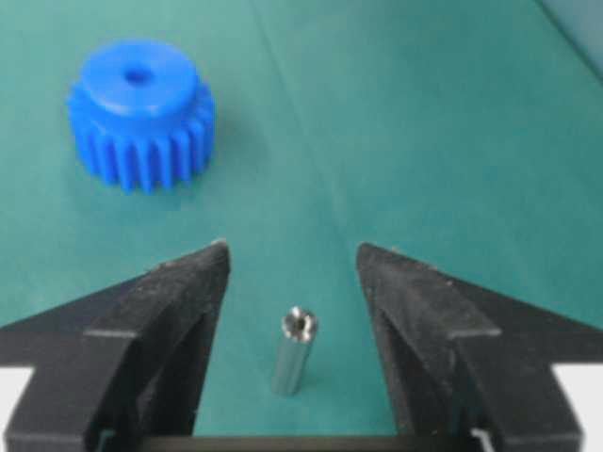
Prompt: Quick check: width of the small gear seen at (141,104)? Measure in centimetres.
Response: 6 cm

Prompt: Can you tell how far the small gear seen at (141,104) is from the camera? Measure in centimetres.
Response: 26 cm

